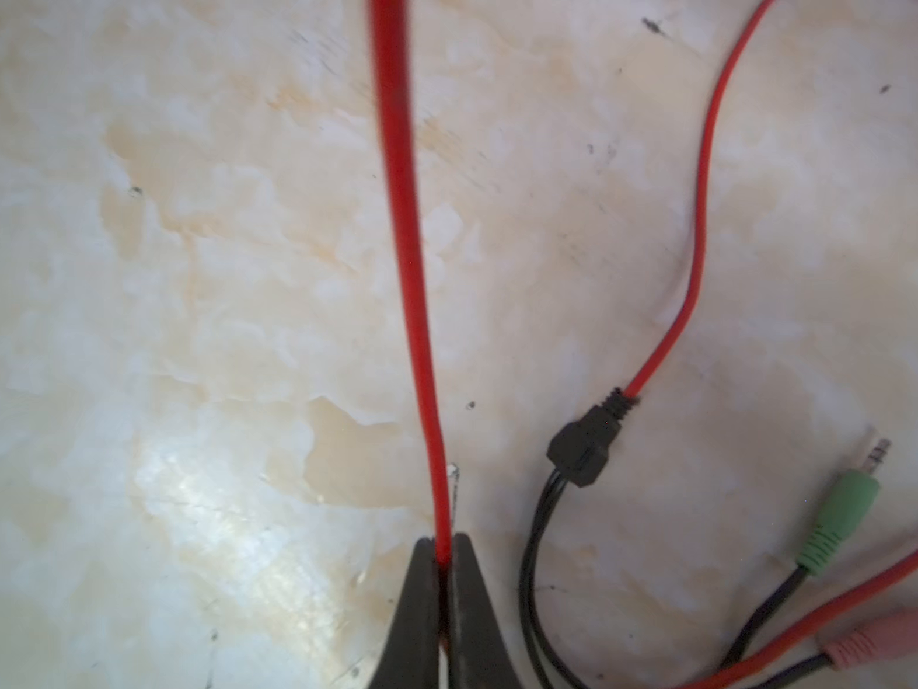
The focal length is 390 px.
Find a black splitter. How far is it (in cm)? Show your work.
Location: (583, 448)
Opposite edges: (564, 478), (611, 391)
Size in the image = sqrt((611 - 564)^2 + (478 - 391)^2) = 99 px
Actual size: about 3.1 cm
Depth = focal length * actual size / size in the image = 390 * 3.1 / 99 = 12.2 cm
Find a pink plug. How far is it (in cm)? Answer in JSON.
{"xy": [886, 637], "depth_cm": 11.8}
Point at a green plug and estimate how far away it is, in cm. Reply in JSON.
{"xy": [838, 515], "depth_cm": 12.1}
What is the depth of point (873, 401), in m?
0.134
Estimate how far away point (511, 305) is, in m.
0.137
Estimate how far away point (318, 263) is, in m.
0.139
